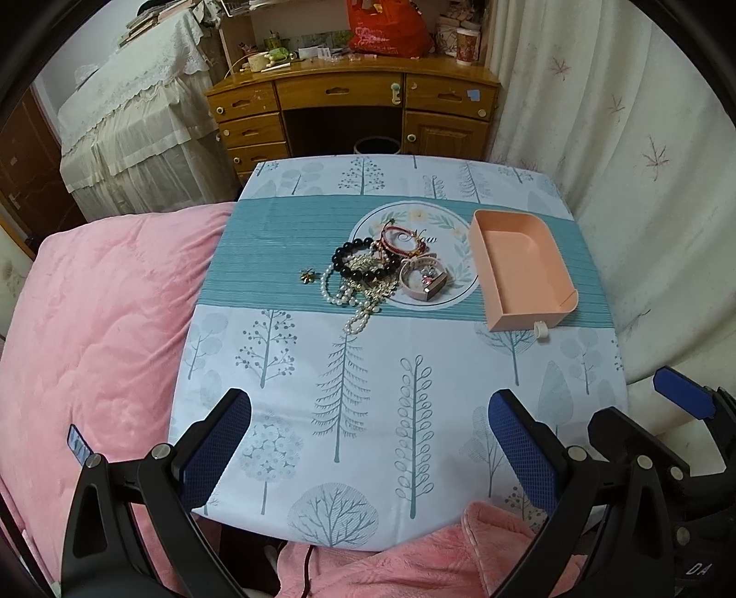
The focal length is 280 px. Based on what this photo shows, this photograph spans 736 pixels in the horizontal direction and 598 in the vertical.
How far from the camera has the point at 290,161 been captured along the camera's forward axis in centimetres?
53.0

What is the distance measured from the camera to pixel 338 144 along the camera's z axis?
1.35 metres

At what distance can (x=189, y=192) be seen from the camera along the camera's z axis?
119.8 centimetres

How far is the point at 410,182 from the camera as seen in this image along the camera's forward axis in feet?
1.56

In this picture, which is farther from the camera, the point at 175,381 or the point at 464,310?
the point at 175,381

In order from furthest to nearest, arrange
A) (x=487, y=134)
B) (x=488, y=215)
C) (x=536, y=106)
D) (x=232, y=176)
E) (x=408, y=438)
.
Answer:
(x=232, y=176) → (x=487, y=134) → (x=536, y=106) → (x=488, y=215) → (x=408, y=438)

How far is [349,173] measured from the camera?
1.628 feet

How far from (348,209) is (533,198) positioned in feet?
1.19

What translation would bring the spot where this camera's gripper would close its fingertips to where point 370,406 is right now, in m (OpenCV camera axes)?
(0.005, 0.072, 0.177)

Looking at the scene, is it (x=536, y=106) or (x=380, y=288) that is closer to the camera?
(x=380, y=288)

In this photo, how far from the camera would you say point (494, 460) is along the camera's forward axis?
269 millimetres

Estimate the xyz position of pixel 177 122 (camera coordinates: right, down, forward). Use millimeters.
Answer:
(-832, -836, 820)

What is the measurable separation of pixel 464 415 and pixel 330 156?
0.54 m

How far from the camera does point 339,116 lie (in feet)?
3.94

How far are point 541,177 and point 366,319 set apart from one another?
1.701ft

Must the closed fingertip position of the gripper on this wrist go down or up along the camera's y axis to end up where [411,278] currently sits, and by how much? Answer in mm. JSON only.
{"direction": "up", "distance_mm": 80}

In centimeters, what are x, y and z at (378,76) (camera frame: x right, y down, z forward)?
(4.4, -83.6, 74.6)

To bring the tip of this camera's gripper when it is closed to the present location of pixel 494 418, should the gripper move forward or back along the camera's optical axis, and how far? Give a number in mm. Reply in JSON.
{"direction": "back", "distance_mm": 28}

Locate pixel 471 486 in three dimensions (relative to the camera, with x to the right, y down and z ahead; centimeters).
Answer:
(11.8, 19.5, 25.8)

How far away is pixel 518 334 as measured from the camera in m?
0.34

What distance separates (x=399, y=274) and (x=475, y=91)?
2.903ft

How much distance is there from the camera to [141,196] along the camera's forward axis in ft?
3.80

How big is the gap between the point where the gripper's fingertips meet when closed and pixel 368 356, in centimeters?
20.5

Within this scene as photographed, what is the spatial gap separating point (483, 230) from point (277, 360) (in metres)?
0.36

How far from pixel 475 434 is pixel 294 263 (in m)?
0.33

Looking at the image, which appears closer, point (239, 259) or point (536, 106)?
point (239, 259)

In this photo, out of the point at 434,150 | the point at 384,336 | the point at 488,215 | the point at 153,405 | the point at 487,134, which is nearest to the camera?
the point at 384,336
